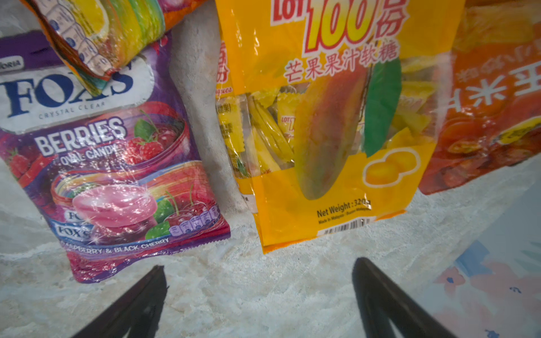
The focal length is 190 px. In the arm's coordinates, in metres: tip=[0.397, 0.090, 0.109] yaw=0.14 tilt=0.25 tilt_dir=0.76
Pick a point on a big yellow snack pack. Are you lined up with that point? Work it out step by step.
Big yellow snack pack: pixel (333, 90)
Spot straight below the gripper: (234, 192)
Error right in the image ≈ 0.058 m
Error up in the image ≈ 0.084 m
Image right, in the arm's axes = (cos(yaw), sin(yaw)) = (cos(0.14), sin(0.14)) = (0.990, 0.140)
Image up, in the arm's axes = (-sin(yaw), cos(yaw)) = (-0.140, 0.990)
Move = error right × image right + error up × image up = 0.058 × (0.990, 0.140) + 0.084 × (-0.140, 0.990) = (0.046, 0.091) m
Target = tip + move = (0.397, 0.090) + (0.046, 0.091) = (0.443, 0.181) m
Distance to move = √(0.046² + 0.091²) = 0.102 m
Lined up (within 0.02 m)? 0.102 ≥ 0.02, so no
